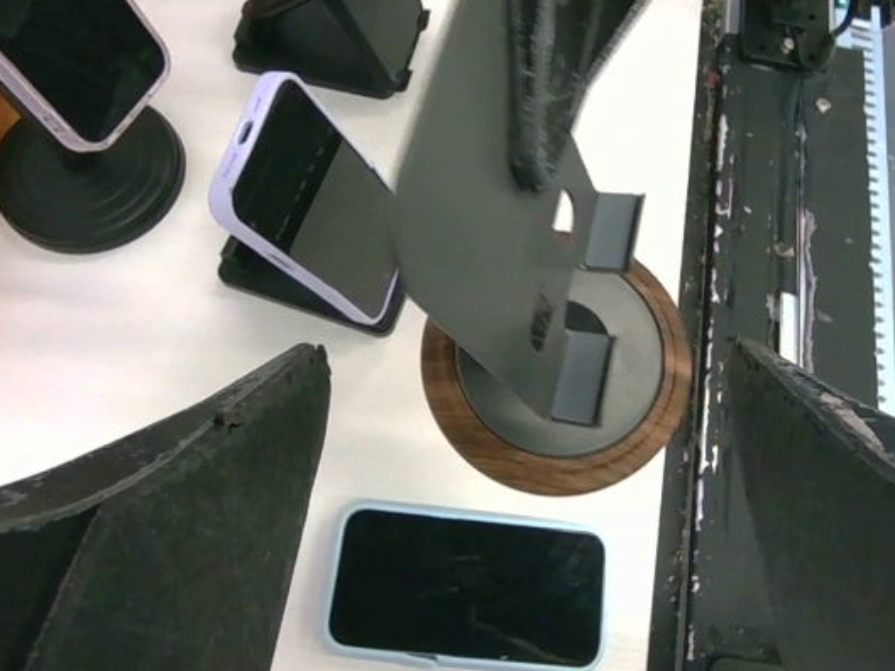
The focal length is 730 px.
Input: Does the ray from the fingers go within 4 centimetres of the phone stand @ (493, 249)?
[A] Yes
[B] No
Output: [A]
